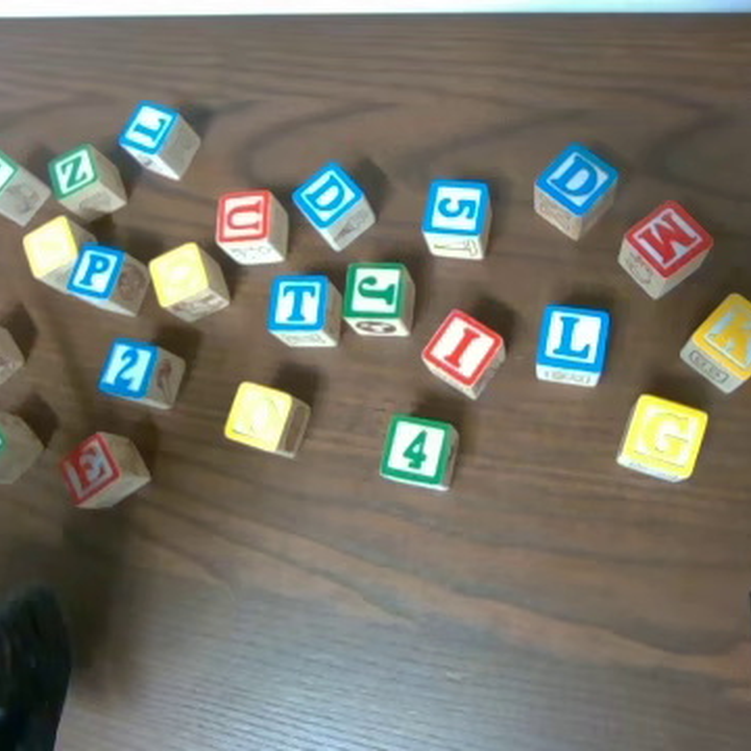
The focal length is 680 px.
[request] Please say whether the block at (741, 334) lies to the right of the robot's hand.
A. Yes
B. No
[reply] A
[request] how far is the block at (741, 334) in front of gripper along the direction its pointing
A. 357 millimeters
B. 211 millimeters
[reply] B
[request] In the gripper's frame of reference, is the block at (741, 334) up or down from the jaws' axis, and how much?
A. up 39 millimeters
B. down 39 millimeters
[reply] B
